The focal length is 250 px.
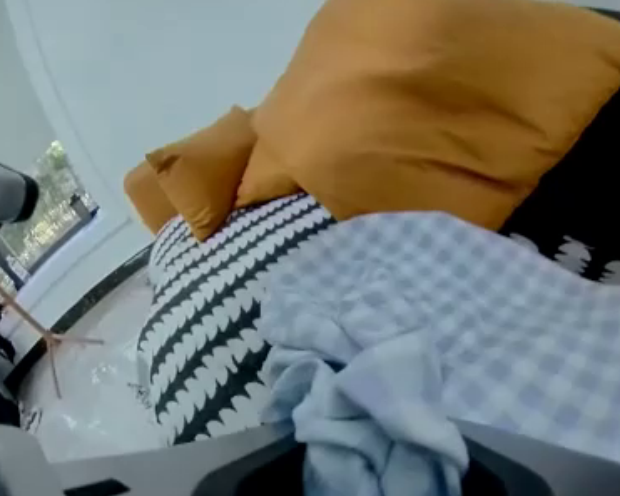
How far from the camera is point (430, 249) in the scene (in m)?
0.189

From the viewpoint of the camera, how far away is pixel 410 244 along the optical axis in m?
0.199

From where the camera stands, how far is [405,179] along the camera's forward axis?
0.221m

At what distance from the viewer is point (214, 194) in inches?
18.68

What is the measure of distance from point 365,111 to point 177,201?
356 mm

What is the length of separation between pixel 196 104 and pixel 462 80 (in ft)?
4.457

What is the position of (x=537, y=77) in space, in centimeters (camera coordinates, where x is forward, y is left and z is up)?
(14.8, -18.2, 16.3)

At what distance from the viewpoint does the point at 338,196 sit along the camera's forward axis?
0.276 m

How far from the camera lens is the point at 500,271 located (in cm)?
15.2

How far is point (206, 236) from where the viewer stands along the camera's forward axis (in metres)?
0.479

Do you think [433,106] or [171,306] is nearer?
[433,106]

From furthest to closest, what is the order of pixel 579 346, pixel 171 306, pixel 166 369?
pixel 171 306
pixel 166 369
pixel 579 346

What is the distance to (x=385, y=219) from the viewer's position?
0.715 feet

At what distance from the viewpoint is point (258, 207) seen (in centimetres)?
50.3

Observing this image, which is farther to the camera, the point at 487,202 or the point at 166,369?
the point at 166,369

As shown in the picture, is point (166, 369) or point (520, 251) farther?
point (166, 369)

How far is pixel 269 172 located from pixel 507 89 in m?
0.392

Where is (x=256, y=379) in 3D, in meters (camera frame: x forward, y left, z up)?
(0.208, 0.052, -0.113)

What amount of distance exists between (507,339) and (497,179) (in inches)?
6.12

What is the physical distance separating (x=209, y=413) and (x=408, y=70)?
1.226 feet

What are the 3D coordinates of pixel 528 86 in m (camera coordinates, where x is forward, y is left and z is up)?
(0.154, -0.176, 0.155)

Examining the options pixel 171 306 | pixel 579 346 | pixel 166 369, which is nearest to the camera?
pixel 579 346

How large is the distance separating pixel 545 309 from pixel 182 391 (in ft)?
1.067
